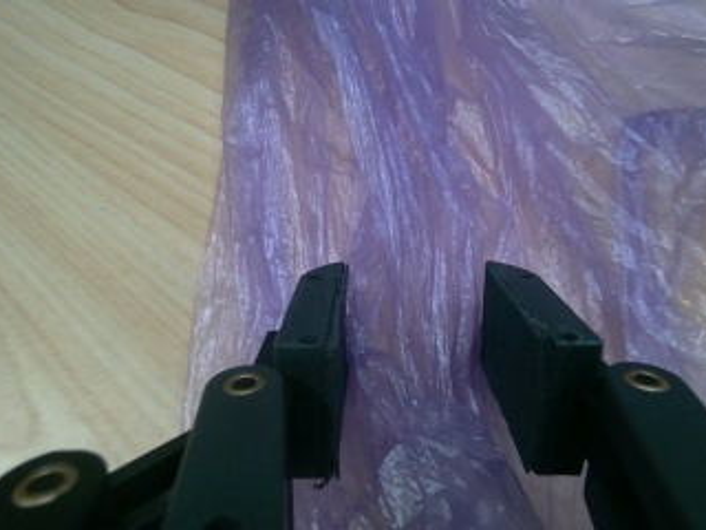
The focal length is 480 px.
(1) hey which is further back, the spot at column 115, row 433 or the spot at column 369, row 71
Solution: the spot at column 369, row 71
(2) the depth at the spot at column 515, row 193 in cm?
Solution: 11.6 centimeters
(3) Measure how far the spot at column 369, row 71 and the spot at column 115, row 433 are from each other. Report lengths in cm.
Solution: 11.6 centimeters
